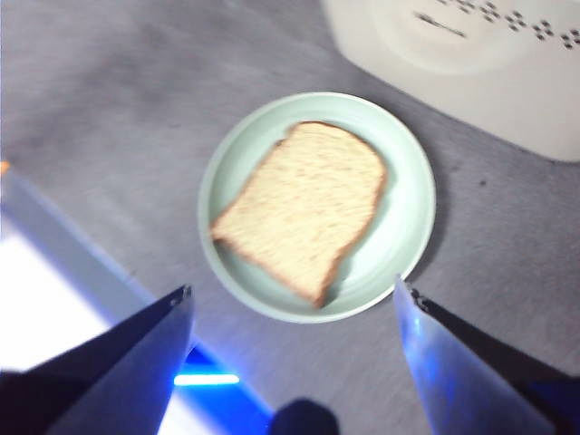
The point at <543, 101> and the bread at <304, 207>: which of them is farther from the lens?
The bread at <304, 207>.
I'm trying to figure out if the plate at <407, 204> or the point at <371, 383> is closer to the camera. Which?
The point at <371, 383>.
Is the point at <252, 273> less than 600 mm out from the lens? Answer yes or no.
Yes.
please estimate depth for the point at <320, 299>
330 mm.
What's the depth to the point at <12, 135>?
492 mm.
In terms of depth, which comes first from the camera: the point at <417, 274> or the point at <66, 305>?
The point at <417, 274>.
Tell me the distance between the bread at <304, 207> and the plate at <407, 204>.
86 mm.
